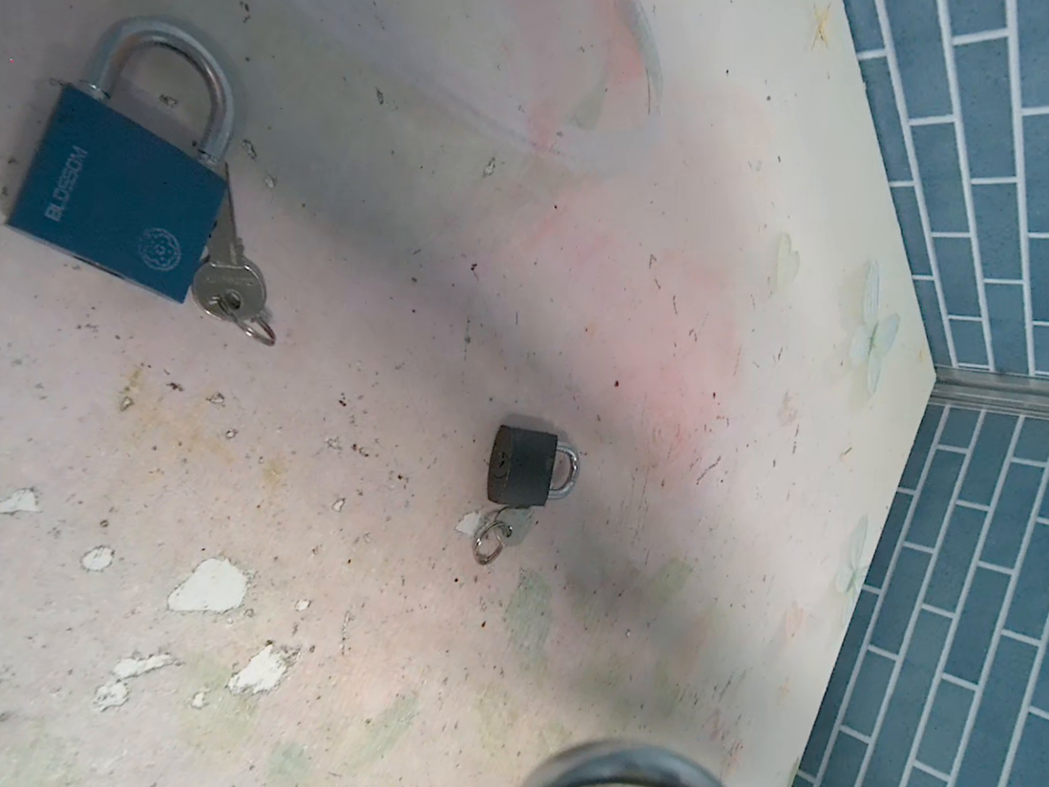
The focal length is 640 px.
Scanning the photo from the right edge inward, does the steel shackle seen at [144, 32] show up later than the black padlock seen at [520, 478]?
yes
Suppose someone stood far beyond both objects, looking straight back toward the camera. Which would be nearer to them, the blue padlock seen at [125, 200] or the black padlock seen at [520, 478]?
the black padlock
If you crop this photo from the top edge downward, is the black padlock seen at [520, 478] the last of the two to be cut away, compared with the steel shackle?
yes
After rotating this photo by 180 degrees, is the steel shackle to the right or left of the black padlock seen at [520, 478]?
right
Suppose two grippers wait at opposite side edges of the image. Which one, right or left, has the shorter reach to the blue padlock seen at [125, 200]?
left
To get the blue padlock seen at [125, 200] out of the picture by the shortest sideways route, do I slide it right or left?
left
